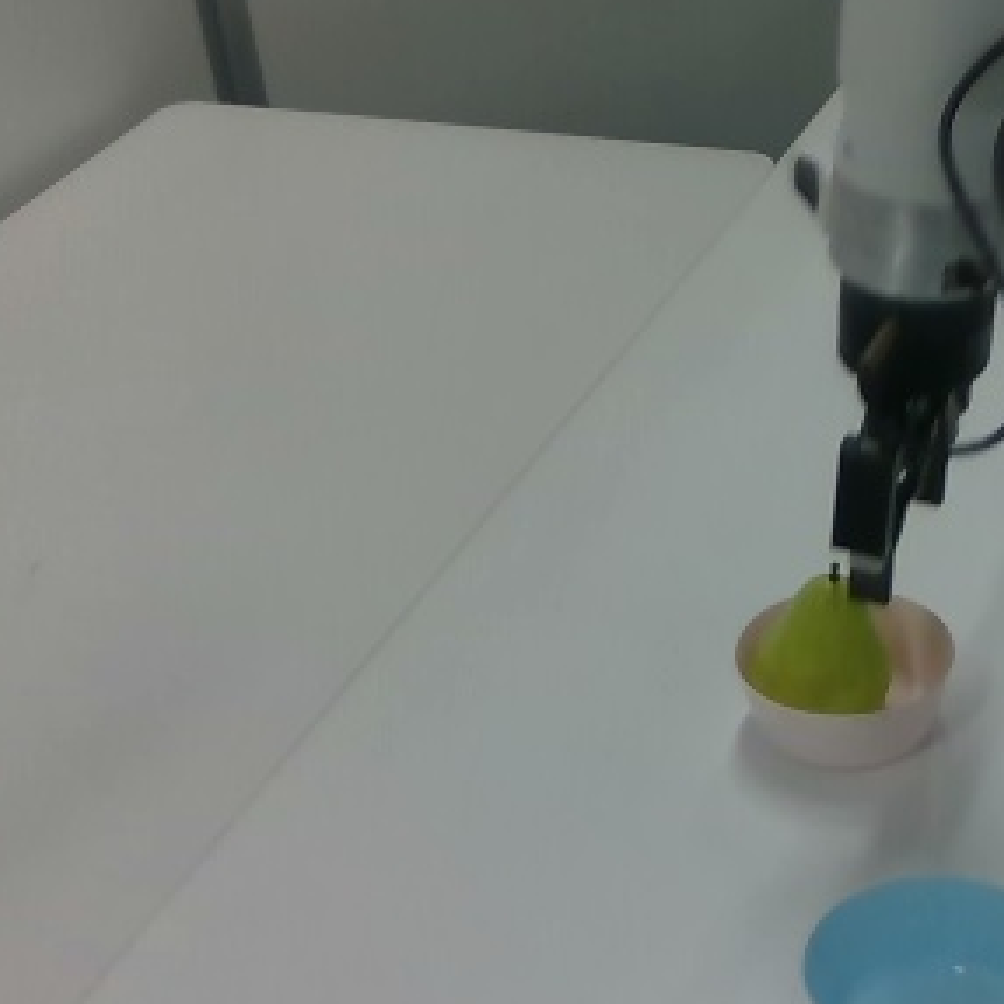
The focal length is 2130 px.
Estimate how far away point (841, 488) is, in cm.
99.9
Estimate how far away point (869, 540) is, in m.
1.010
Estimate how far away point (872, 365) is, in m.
0.994
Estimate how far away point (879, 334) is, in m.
0.982
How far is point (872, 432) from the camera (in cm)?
99.9
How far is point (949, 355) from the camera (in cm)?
98.5
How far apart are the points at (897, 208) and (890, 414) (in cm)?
11.0
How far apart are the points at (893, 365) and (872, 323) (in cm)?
2.2
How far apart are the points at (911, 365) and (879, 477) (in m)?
0.054
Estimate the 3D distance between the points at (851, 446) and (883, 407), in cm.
2.9
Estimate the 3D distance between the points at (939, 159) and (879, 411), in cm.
13.4
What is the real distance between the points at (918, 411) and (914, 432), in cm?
1.0
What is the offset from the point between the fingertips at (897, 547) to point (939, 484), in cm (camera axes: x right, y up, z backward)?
2.4, 3.4, -2.1
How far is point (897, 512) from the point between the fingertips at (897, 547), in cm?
7.4
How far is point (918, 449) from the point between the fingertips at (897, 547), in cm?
8.6
